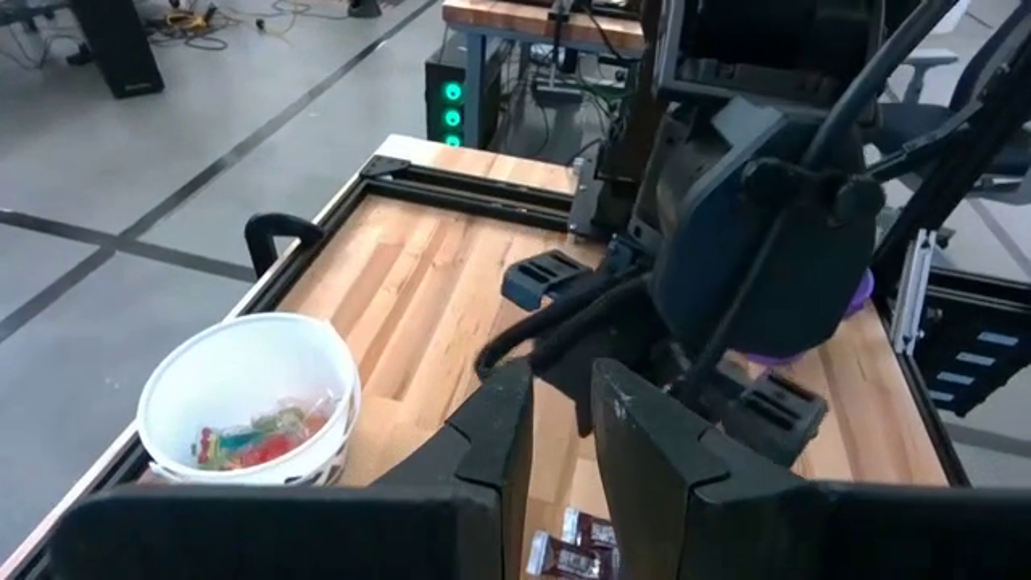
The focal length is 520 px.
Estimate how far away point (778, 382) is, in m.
0.25
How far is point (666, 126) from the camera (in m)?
0.23
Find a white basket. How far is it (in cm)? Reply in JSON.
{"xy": [263, 360], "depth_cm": 44.5}
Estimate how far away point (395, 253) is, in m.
0.69
